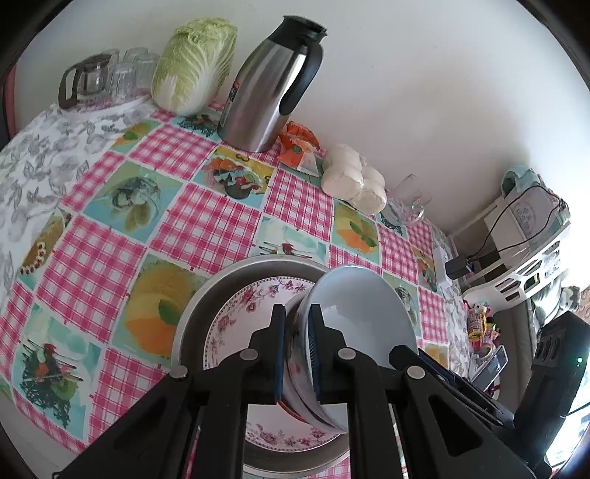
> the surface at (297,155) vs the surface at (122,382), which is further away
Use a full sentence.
Of the surface at (297,155) and the surface at (122,382), the camera is farther from the surface at (297,155).
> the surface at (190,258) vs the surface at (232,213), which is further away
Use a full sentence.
Of the surface at (190,258) and the surface at (232,213), the camera is farther from the surface at (232,213).
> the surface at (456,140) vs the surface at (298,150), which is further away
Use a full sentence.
Of the surface at (456,140) and the surface at (298,150), the camera is farther from the surface at (456,140).
